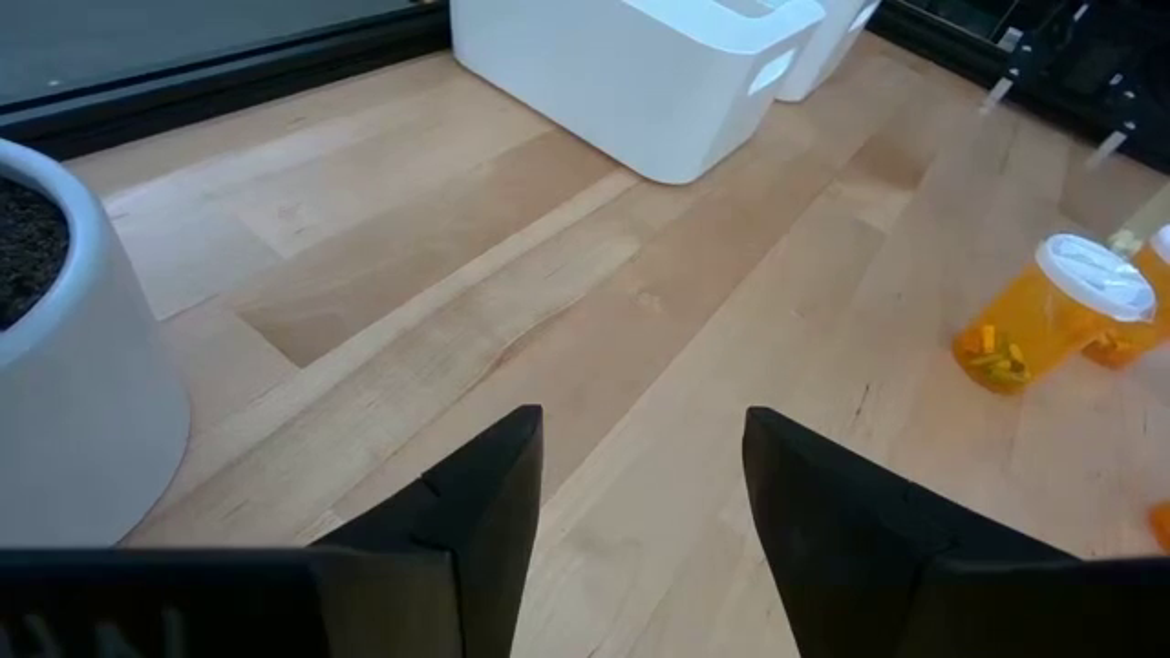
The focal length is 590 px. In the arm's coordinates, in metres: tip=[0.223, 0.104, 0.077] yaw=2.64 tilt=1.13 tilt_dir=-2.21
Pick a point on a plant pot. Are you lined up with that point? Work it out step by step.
Plant pot: at (95, 410)
Where the gripper would land if it went straight down: (549, 599)
Gap right in the image: about -0.112 m
Gap up in the image: about 0.015 m
Image right, in the arm's axes = (cos(yaw), sin(yaw)) = (cos(2.64), sin(2.64)) = (-0.877, 0.481)
Image up, in the arm's axes = (-sin(yaw), cos(yaw)) = (-0.481, -0.877)
Move = gap right * image right + gap up * image up = -0.112 * (-0.877, 0.481) + 0.015 * (-0.481, -0.877) = (0.091, -0.067) m
Target = tip + move = (0.223, 0.104) + (0.091, -0.067) = (0.314, 0.037) m
Distance to move = sqrt(0.091^2 + (-0.067)^2) = 0.113 m
Lined up (within 0.02 m)? 0.113 >= 0.02, so no
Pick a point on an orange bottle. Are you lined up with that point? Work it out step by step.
Orange bottle: at (1079, 291)
Where the gripper would land if it went straight down: (549, 599)
Gap right in the image: about 0.198 m
Gap up in the image: about 0.112 m
Image right, in the arm's axes = (cos(yaw), sin(yaw)) = (cos(2.64), sin(2.64)) = (-0.877, 0.481)
Image up, in the arm's axes = (-sin(yaw), cos(yaw)) = (-0.481, -0.877)
Move = gap right * image right + gap up * image up = 0.198 * (-0.877, 0.481) + 0.112 * (-0.481, -0.877) = (-0.228, -0.003) m
Target = tip + move = (0.223, 0.104) + (-0.228, -0.003) = (-0.005, 0.101) m
Distance to move = sqrt((-0.228)^2 + (-0.003)^2) = 0.228 m
Lined up (within 0.02 m)? 0.228 >= 0.02, so no
